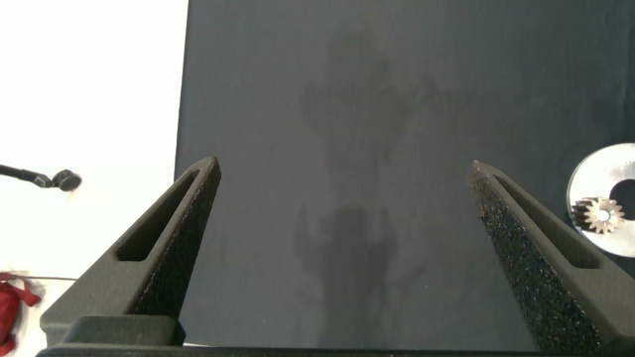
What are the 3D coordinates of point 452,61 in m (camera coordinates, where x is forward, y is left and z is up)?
(0.442, -0.187, 0.160)

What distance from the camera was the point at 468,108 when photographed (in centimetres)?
43.5

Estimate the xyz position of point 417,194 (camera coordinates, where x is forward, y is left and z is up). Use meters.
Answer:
(0.433, -0.134, -0.023)

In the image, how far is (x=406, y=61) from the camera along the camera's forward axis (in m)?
0.448

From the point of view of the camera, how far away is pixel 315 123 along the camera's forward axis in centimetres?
45.5

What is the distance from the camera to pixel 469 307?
0.415 m

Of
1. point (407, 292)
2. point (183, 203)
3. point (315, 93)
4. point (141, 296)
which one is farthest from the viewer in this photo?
point (315, 93)

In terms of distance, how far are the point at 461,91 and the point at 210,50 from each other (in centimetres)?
36.6

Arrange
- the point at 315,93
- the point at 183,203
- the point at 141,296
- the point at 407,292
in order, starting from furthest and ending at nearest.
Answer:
the point at 315,93
the point at 407,292
the point at 183,203
the point at 141,296

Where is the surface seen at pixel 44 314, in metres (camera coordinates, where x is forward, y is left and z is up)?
(0.062, 0.053, -0.027)

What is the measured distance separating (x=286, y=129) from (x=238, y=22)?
0.180m

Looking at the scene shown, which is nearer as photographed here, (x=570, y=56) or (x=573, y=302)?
(x=573, y=302)

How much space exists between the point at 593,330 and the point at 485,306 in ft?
1.332

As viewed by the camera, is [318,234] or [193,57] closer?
[318,234]

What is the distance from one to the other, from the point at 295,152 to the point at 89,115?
33.2 centimetres

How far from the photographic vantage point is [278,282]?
1.455 ft

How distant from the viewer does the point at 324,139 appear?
1.482 ft

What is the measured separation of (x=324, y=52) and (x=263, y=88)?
10.3cm

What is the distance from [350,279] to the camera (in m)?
0.434

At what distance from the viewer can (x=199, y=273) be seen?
45.6 cm

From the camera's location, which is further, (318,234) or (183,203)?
(318,234)

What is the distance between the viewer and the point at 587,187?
0.405m

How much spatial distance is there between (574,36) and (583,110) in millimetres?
102
